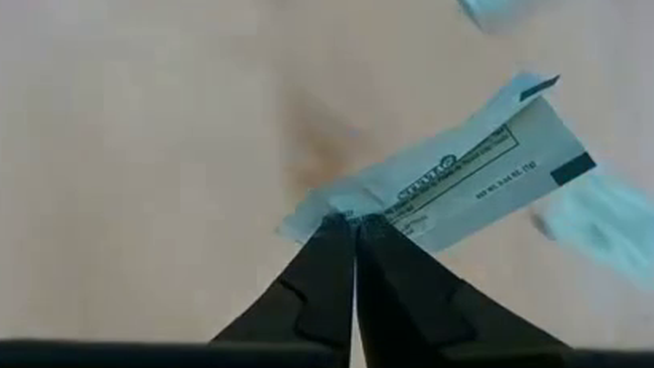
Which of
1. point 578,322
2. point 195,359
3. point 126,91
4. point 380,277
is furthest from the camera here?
point 578,322

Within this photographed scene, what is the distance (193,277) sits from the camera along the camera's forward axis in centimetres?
21.9

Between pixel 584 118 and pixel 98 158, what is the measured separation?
204mm

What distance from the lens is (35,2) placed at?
0.632 feet

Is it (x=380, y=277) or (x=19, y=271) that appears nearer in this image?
(x=380, y=277)

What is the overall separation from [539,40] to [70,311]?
0.747ft

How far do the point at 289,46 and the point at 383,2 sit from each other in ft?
0.14

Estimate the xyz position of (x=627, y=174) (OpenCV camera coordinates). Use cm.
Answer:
(12.8, -0.5, 23.0)

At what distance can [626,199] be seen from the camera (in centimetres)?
23.2

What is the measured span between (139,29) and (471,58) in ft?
0.45

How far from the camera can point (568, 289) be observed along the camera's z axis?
9.33 inches

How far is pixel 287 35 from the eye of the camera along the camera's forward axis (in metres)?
0.20

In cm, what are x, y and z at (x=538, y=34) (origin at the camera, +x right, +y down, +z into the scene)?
(8.7, -6.2, 21.5)

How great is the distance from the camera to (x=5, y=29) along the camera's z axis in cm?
19.3

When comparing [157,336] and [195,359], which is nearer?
[195,359]

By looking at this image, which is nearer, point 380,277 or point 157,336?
point 380,277

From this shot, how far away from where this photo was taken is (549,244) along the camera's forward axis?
9.15 inches

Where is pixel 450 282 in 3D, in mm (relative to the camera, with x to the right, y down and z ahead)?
(17, 14, 76)

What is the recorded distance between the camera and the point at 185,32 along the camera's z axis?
201 millimetres

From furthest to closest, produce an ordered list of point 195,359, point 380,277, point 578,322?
point 578,322 → point 380,277 → point 195,359

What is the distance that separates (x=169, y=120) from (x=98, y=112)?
2.9 cm

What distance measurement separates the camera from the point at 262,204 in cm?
21.6

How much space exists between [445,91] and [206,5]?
0.10 metres
